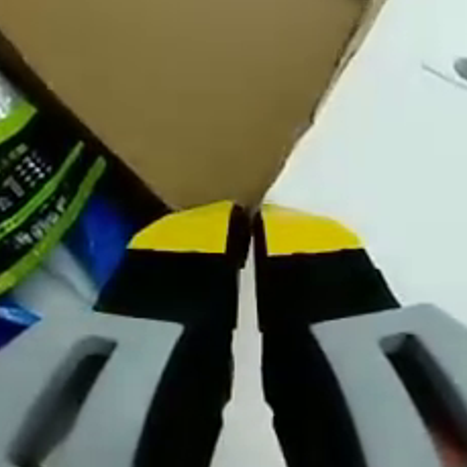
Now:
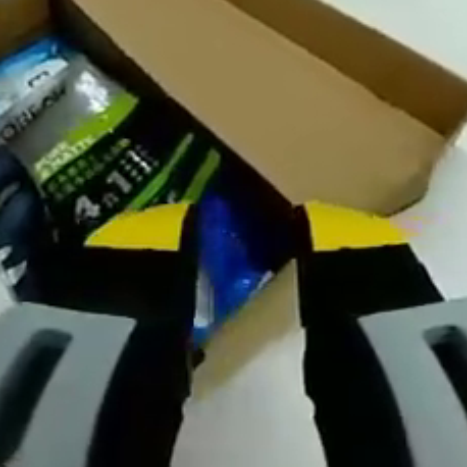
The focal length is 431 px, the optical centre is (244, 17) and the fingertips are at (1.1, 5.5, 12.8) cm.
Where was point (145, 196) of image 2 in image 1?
[36, 201]
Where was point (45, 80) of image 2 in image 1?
out of view
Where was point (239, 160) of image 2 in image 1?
[124, 167]
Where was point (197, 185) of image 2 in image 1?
[84, 191]
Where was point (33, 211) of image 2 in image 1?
out of view
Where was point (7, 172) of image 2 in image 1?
out of view
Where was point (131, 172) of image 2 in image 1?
[25, 177]
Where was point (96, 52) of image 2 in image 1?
[4, 61]
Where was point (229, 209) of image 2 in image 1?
[113, 212]
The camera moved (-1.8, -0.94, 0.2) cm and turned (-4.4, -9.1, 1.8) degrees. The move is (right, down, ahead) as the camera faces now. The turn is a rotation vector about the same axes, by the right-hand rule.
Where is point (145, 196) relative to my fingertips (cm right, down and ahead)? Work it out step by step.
Same point in image 1: (36, 201)
Lens distortion: too large to triangulate
Depth by eye ≈ 18.0 cm
Right of the camera ≈ -4.5 cm
Down from the camera ≈ 8.2 cm
Offset = (right, down, depth) - fingertips = (-4.5, 8.2, 18.0) - (1.1, 5.5, 12.8) = (-5.6, 2.7, 5.2) cm
Between the fingers? no
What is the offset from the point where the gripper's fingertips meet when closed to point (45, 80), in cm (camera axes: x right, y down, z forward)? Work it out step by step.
Same point in image 1: out of view, so can't triangulate
Depth by eye ≈ 28.8 cm
Right of the camera ≈ -14.4 cm
Down from the camera ≈ 4.6 cm
Offset = (right, down, depth) - fingertips = (-14.4, 4.6, 28.8) - (1.1, 5.5, 12.8) = (-15.5, -0.9, 16.0) cm
Between the fingers? no
